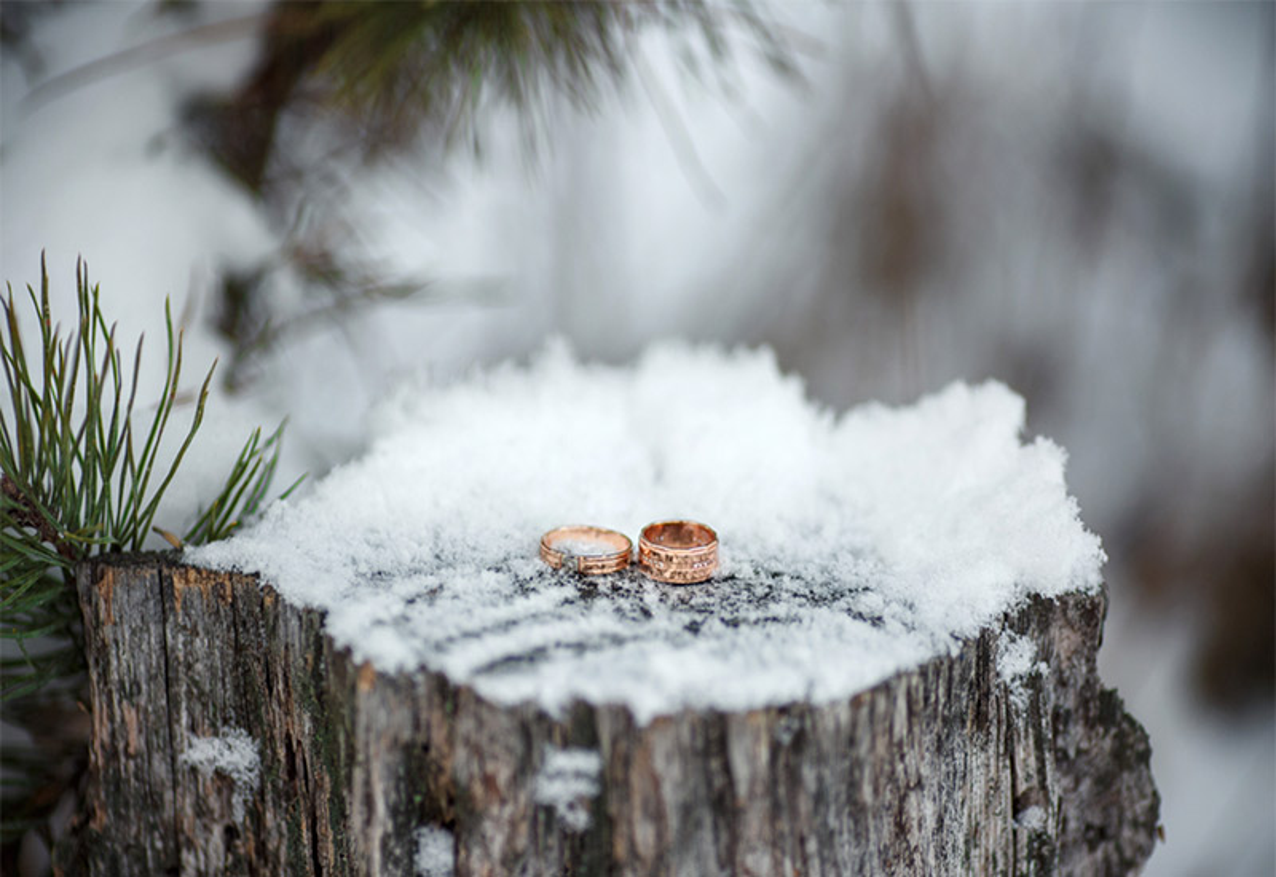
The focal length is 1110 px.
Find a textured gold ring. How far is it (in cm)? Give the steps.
Pixel: (586, 549)
Opposite edges: (541, 546), (632, 552)
Size in pixels = sqrt((632 - 541)**2 + (552 - 546)**2) = 91 px
Actual size ~ 2.1 cm
Depth = focal length * actual size / size in pixels = 1110 * 2.1 / 91 = 25.6 cm
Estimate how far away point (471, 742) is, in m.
0.209
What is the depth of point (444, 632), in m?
0.219
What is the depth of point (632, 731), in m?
0.203
